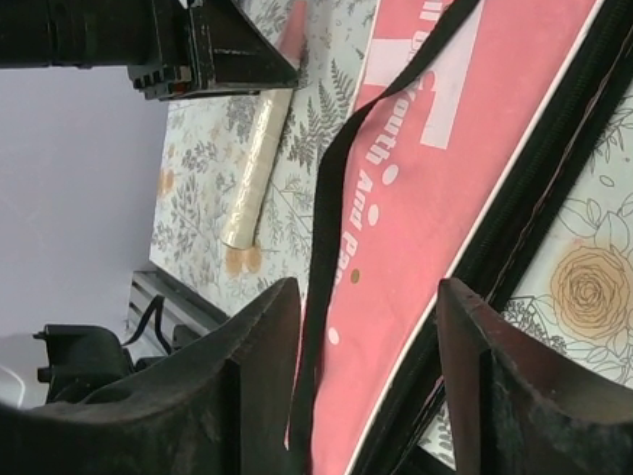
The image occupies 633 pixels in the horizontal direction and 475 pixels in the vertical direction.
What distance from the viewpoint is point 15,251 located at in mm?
730

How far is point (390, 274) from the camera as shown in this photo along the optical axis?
292mm

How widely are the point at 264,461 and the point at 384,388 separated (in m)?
0.186

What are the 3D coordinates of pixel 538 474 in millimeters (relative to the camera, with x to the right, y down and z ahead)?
(25, 26, 61)

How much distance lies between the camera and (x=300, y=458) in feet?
1.142

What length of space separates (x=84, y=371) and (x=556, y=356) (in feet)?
1.414

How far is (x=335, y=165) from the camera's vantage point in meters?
0.339

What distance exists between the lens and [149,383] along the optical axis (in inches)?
3.35

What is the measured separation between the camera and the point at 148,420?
2.41 inches

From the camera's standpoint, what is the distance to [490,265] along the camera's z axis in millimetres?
251

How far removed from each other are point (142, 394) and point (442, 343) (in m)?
0.085

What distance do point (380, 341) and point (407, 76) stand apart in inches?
5.60

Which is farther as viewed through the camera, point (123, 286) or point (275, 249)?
point (123, 286)

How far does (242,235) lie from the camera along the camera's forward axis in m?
0.490

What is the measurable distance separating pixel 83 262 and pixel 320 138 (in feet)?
1.570

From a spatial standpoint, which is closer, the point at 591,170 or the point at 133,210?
the point at 591,170

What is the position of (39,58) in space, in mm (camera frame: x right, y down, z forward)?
(-155, -101, 330)

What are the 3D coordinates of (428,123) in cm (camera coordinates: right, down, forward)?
(5.7, -5.8, 28.4)

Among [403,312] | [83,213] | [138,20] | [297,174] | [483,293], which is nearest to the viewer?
[483,293]

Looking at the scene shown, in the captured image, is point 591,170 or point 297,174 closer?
point 591,170

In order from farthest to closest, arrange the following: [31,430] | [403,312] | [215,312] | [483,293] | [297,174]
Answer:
[215,312], [297,174], [403,312], [483,293], [31,430]

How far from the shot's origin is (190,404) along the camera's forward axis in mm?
73

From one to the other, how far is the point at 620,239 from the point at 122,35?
299 millimetres
